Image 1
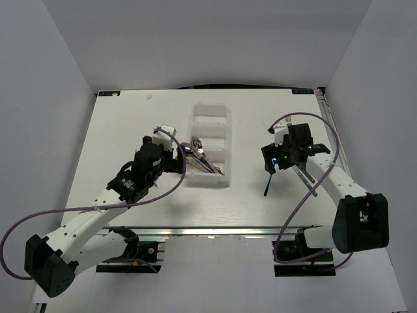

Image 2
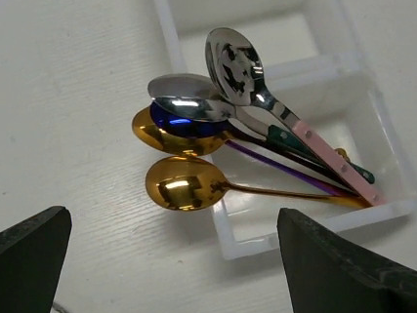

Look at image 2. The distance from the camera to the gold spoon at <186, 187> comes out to 25.3 cm.
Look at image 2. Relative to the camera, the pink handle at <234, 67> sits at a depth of 25.8 cm.
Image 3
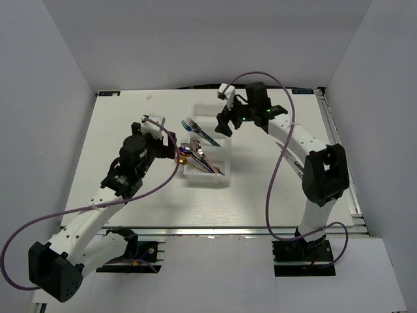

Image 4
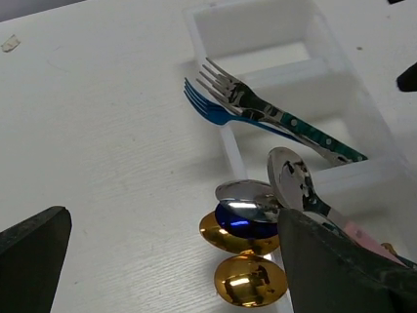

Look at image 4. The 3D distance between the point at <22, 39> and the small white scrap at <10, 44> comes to 1.7 cm.
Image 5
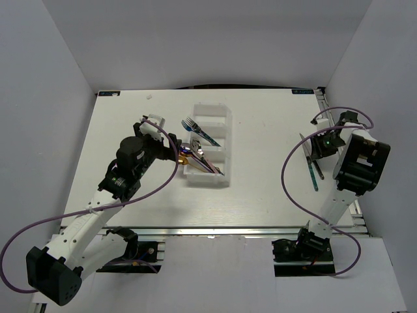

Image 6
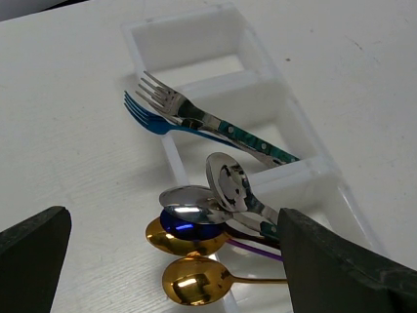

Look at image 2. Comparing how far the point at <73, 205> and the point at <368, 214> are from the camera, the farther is the point at <73, 205>.
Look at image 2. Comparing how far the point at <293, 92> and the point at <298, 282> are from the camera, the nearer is the point at <298, 282>.
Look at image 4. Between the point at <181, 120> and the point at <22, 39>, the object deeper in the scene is the point at <22, 39>.
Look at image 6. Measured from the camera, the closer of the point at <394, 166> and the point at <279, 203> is the point at <279, 203>.
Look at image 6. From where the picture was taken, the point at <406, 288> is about 7.3 cm away.
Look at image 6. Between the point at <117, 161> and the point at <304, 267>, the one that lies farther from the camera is the point at <117, 161>.
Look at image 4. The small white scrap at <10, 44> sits 52.4 cm from the camera.
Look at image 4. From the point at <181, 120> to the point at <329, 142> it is 16.9 cm.
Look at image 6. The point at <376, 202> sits 44.1 cm from the camera.
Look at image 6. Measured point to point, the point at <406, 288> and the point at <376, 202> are 39.9 cm apart.
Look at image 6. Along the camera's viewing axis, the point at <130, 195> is 42.0 cm out.
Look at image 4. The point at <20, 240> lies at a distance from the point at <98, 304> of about 28.0 cm.
